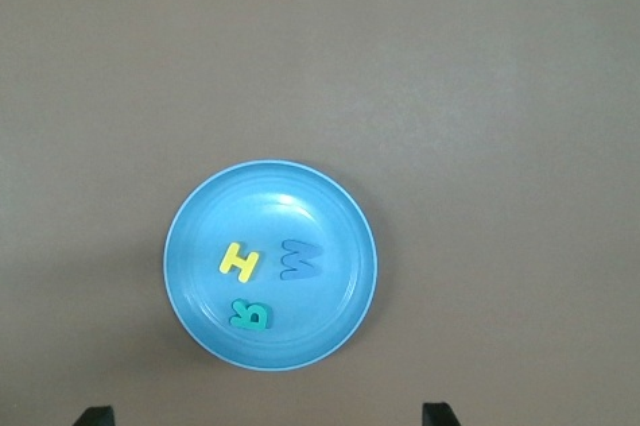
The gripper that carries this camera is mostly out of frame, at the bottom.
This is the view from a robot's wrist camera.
The blue plate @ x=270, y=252 is located 336 millimetres from the end effector's fingertips.
